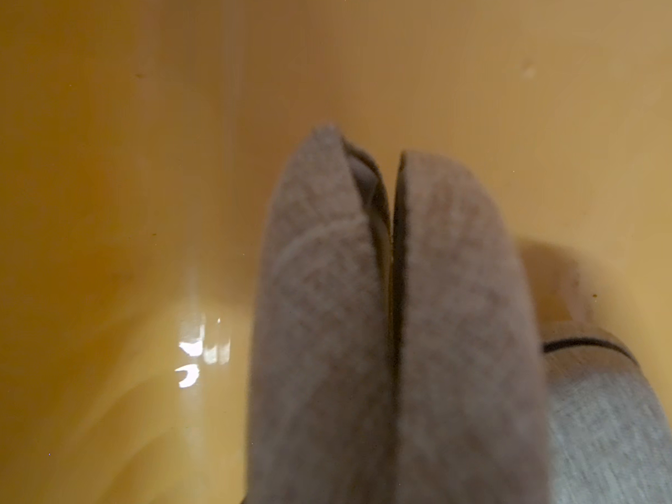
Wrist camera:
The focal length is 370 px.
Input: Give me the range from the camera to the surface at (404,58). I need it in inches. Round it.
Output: 4
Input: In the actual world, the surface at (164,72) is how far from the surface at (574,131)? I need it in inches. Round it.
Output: 4
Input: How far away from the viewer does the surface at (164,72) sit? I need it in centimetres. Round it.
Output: 10
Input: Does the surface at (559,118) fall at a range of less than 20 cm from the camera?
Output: Yes.
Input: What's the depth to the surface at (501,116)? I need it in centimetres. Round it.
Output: 10
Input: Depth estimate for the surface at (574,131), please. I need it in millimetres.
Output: 100
